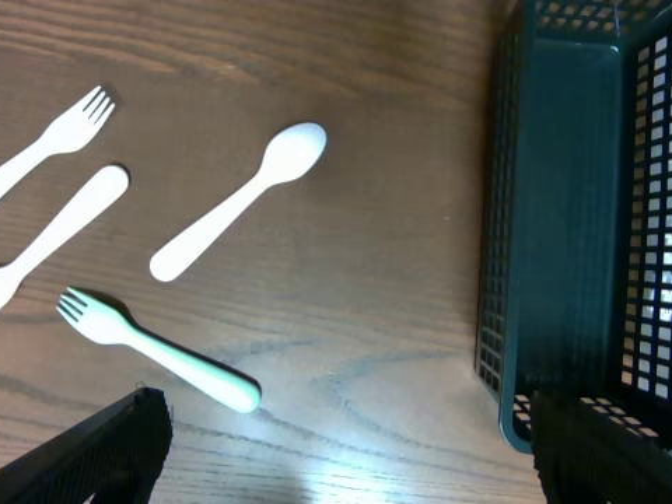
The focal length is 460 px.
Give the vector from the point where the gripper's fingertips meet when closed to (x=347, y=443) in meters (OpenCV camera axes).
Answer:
(0.008, 0.107, 0.238)

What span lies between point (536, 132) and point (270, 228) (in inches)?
8.31

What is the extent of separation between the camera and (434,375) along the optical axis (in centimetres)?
33.7

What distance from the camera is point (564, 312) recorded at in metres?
0.338

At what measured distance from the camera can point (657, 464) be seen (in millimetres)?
60

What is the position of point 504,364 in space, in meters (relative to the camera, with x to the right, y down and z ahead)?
(0.095, 0.063, 0.252)

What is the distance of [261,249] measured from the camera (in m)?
0.332

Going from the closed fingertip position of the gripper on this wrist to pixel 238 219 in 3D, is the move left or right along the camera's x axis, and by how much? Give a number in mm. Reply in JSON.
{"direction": "left", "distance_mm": 71}

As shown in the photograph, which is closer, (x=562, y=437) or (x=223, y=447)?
(x=562, y=437)

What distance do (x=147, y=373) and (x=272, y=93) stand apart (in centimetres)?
22.2

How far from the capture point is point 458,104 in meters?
0.338

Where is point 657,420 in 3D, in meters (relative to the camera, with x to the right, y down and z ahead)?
(0.205, 0.108, 0.284)

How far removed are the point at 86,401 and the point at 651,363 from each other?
15.45 inches

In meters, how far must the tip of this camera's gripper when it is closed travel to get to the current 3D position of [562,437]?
0.043

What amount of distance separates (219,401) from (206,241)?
0.376 ft

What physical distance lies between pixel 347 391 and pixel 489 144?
0.210 metres

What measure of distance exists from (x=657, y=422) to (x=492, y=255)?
0.480 feet

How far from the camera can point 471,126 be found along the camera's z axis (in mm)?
339

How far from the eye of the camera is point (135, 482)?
0.089 metres

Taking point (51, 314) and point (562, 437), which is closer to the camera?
point (562, 437)

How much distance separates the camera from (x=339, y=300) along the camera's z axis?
334mm

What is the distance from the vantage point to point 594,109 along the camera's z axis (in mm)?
339

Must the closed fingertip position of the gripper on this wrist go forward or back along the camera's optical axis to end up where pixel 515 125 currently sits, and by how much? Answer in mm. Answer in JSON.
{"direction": "forward", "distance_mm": 176}

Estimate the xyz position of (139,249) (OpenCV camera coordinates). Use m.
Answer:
(-0.141, -0.002, 0.329)

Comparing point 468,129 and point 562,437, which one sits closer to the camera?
point 562,437
